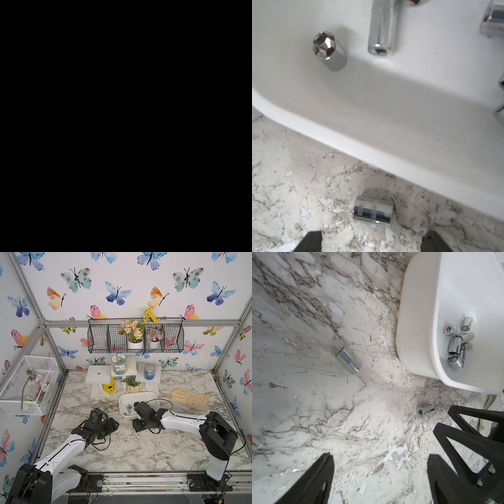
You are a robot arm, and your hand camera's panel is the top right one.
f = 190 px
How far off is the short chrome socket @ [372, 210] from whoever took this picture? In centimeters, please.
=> Depth: 12 cm.
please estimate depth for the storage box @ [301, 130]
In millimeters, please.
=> Somewhere near 69 mm.
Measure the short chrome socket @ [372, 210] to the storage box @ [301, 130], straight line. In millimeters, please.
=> It's about 71 mm.
